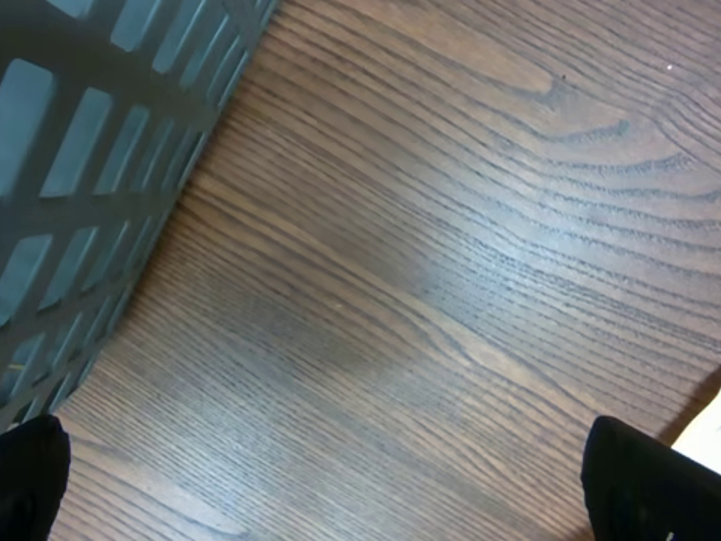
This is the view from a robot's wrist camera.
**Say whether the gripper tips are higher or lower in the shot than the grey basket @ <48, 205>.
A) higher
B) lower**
B

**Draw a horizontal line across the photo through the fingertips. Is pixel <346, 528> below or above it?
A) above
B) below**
B

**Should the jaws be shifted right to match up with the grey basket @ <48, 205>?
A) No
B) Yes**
A

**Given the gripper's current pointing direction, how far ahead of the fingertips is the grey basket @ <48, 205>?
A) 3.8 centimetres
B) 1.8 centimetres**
A

